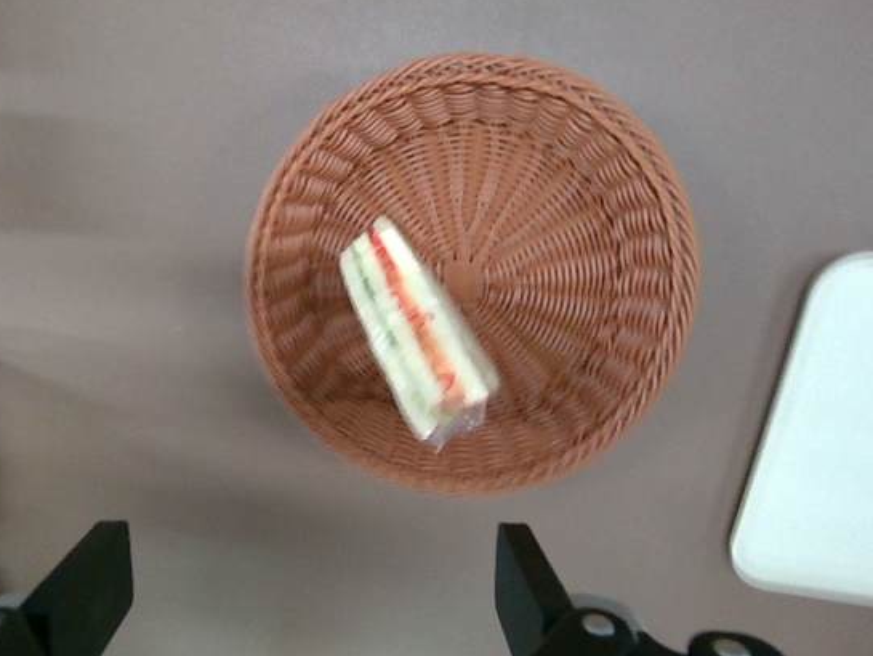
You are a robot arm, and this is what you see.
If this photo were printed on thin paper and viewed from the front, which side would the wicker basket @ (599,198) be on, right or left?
Right.

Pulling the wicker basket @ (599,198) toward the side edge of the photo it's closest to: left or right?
Right.

